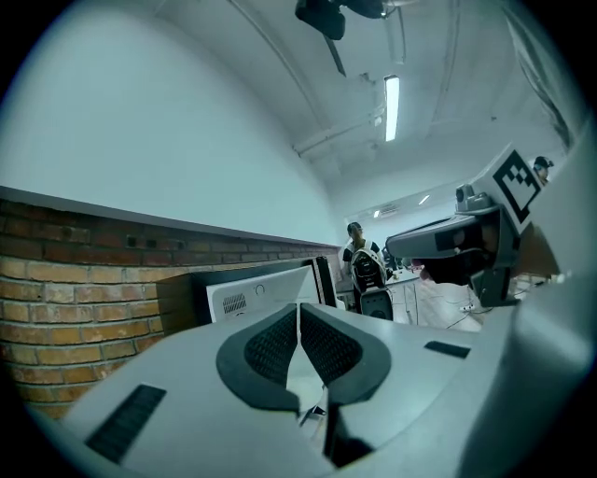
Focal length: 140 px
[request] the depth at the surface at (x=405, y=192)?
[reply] 105.9 inches
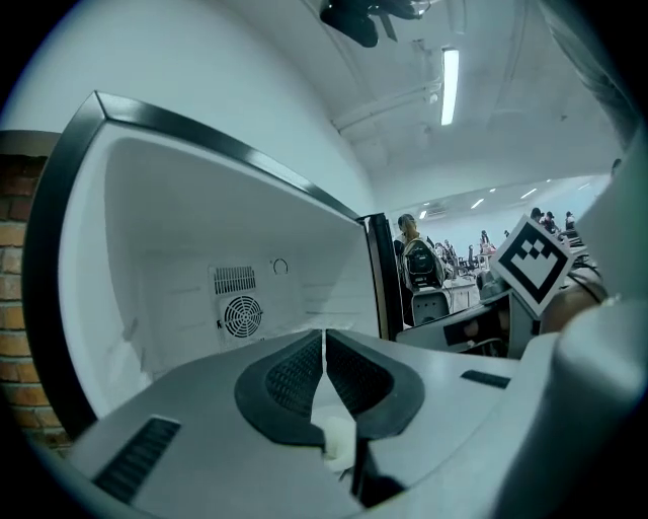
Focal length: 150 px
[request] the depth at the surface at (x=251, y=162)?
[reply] 3.9 inches
